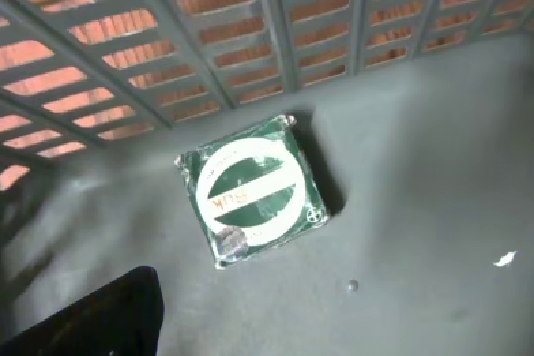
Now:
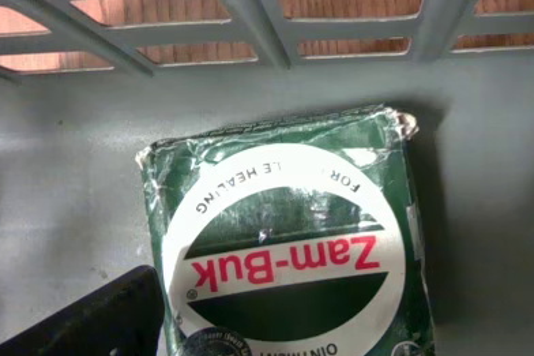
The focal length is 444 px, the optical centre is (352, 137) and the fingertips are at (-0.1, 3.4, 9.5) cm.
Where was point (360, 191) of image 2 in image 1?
[276, 151]
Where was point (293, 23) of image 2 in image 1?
[232, 88]
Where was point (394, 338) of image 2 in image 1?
[306, 209]
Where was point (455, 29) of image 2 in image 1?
[296, 75]
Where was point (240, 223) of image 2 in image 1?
[228, 178]
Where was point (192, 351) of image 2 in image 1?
[219, 239]
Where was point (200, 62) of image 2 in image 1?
[193, 115]
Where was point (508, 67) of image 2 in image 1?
[334, 86]
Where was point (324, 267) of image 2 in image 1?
[269, 188]
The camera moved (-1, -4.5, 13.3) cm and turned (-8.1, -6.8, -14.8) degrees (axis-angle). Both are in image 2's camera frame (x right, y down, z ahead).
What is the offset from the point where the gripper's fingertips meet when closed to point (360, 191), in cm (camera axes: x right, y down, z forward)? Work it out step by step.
In image 1: (276, 151)
Lens distortion: small
With the camera's turn undone = (276, 151) rotated by (8.1, 6.8, 14.8) degrees = (336, 76)
Shift in y = 76 − 191 = -115 px
Pixels from centre = 76 − 137 = -61 px
Depth = (focal length × move down − pixels from centre × move ahead) / shift = (444 × (-4.5) − (-61) × 13.3) / (-115) = (-1998 − (-811.3)) / (-115) = -1186.7 / (-115) = 10.3 cm
Right of the camera = (x − centre x) × depth / focal length = (360 − 352) × 10.3 / 444 = 0.2 cm
Down from the camera = (y − centre y) × depth / focal length = (191 − 137) × 10.3 / 444 = 1.3 cm
Offset = (right, down, depth) − fingertips = (0.2, 1.3, 10.3) − (-0.1, 3.4, 9.5) = (0.3, -2.1, 0.8) cm
Between the fingers? no
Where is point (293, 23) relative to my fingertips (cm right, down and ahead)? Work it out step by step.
In image 1: (232, 88)
Lens distortion: small, but there's too little parallax to triangulate reliably
Depth ≈ 9.2 cm
Right of the camera = (x − centre x) × depth / focal length = (293 − 352) × 9.2 / 444 = -1.2 cm
Down from the camera = (y − centre y) × depth / focal length = (23 − 137) × 9.2 / 444 = -2.4 cm
Offset = (right, down, depth) − fingertips = (-1.2, -2.4, 9.2) − (-0.1, 3.4, 9.5) = (-1.1, -5.8, -0.3) cm
Between the fingers? no
